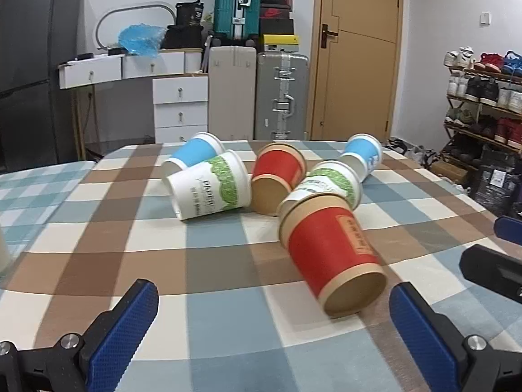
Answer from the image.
<question>How wide does the hand have to open to take the white-green cup seen at (208,188) in centimeters? Number only.</question>
<answer>6.8</answer>
<question>closest to cam between the checked tablecloth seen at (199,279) and the red cup seen at (332,255)?</question>
<answer>red cup</answer>
<question>how far away is the white-green cup seen at (208,188) from the camera in this shot
Measure in centimeters. Number only.</question>
<answer>33.4</answer>
<question>What's the span of the white-green cup seen at (208,188) along its longest direction in centimeters? Number only.</question>
<answer>10.1</answer>
<question>Using depth, how far is the white-green cup seen at (208,188) from the red cup seen at (332,255) in centimeters? Number only.</question>
<answer>18.3</answer>
